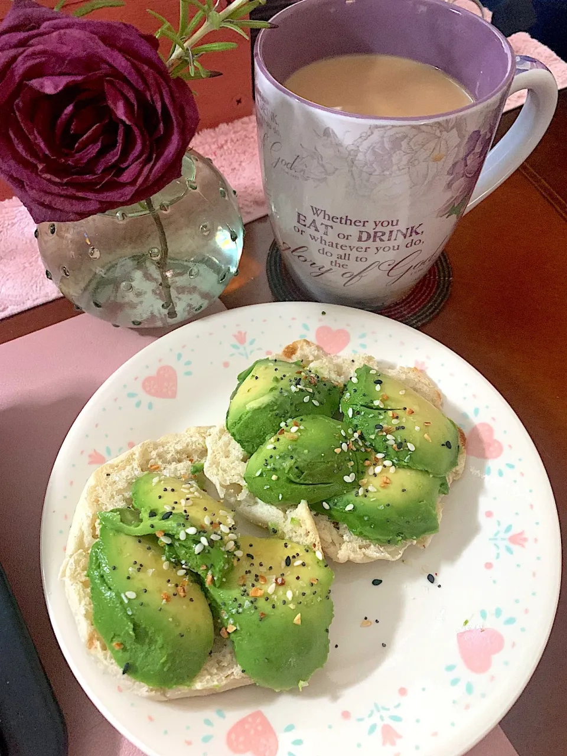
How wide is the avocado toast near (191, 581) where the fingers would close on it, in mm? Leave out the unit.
86

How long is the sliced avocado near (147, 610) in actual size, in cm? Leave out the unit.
5.9

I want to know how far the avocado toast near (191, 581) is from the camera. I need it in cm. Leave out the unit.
28.6

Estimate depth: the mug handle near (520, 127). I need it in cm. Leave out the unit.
34.0

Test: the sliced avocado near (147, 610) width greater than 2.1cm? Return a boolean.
True

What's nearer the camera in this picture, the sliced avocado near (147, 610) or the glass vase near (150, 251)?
sliced avocado

